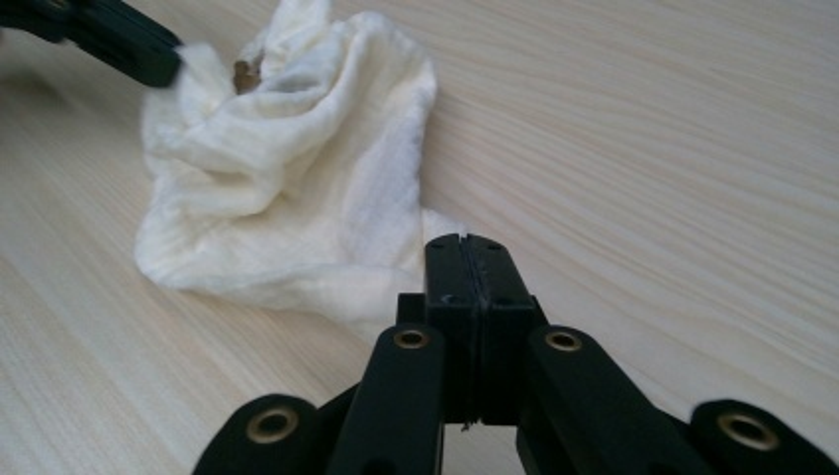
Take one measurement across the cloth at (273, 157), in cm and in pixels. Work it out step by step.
Real size ≈ 13.2 cm
Endpoints: (145, 150), (417, 166)
Size in the image = √((417 − 145)² + (166 − 150)²) = 272 px
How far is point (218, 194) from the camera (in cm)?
18.4
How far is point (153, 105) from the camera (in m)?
0.21
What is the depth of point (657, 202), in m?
0.20
